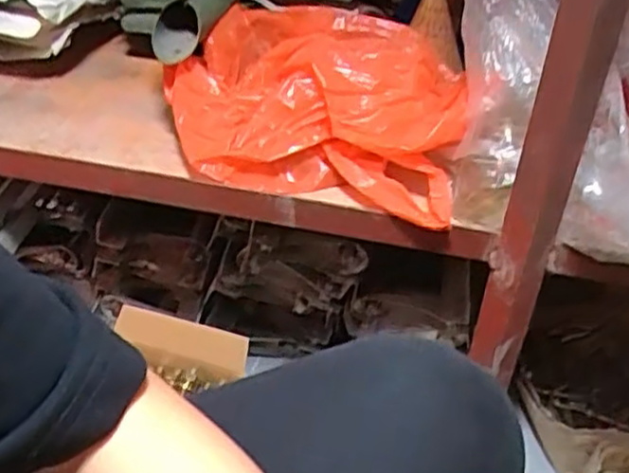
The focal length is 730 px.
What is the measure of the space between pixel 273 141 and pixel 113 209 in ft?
0.94

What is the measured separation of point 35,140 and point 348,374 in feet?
1.32

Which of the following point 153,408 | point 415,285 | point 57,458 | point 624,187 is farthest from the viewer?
point 415,285

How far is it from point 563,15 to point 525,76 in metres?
0.07

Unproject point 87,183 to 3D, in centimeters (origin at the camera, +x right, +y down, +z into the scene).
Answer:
(-18.7, -4.4, 60.5)

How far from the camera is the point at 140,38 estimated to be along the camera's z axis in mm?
717

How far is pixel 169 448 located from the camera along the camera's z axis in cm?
26.8

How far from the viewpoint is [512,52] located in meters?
0.47

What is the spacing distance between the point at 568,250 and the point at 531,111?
0.11 metres

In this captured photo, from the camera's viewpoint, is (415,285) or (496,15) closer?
(496,15)

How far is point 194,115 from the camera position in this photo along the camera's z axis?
55.8 centimetres

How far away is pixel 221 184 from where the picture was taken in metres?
0.57

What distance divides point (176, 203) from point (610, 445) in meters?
0.47

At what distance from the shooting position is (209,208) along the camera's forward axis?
58.8 cm

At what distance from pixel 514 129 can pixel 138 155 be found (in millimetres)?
295

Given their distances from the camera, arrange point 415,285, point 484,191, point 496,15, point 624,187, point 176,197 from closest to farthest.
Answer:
point 624,187 → point 496,15 → point 484,191 → point 176,197 → point 415,285

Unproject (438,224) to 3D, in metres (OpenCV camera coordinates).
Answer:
(0.090, -0.009, 0.532)

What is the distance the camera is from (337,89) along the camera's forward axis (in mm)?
538

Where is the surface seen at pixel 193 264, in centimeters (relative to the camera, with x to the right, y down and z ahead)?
(-12.7, 3.0, 77.4)

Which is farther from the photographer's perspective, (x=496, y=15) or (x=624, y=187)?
(x=496, y=15)

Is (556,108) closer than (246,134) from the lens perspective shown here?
Yes

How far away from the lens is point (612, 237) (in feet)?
1.67

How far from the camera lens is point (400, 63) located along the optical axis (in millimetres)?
559
